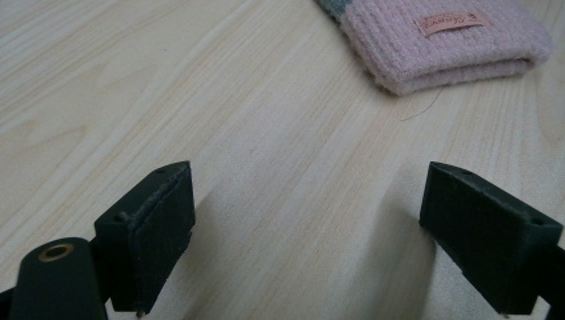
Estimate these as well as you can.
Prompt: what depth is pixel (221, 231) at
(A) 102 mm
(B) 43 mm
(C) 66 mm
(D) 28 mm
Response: A

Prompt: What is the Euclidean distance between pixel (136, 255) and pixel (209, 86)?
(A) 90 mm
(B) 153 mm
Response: A

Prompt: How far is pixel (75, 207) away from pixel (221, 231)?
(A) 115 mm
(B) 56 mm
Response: B

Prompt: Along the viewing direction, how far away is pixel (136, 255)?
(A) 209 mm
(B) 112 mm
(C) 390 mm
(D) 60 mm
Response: D

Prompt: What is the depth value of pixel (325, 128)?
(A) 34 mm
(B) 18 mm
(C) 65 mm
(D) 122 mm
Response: D

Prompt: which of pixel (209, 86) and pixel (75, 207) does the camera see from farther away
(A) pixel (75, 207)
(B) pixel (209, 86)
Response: B

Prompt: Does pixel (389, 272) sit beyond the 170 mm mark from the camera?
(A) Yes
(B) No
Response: B

